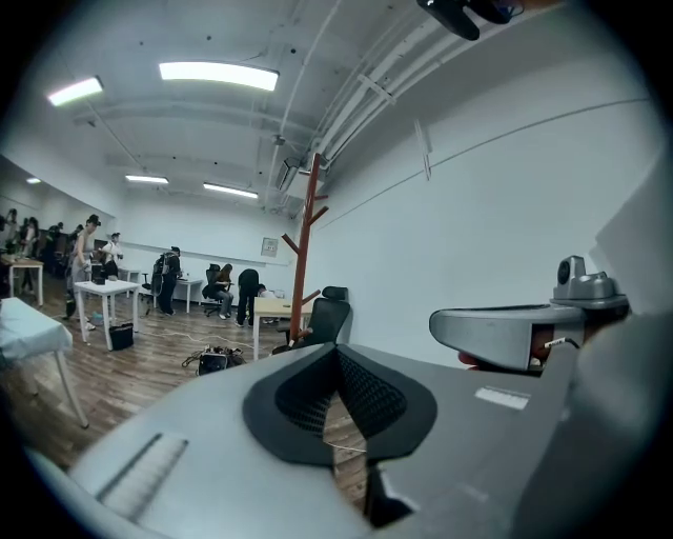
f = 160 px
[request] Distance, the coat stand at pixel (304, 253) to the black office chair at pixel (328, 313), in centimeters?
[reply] approx. 136.3 centimeters
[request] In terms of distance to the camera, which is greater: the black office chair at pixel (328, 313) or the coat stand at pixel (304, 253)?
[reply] the black office chair
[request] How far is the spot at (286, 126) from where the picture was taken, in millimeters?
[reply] approx. 2029 millimeters
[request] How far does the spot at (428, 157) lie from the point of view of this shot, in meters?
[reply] approx. 1.082 meters
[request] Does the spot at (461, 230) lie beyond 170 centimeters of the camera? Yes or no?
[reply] no
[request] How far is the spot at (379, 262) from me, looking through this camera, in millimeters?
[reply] approx. 1515 millimeters
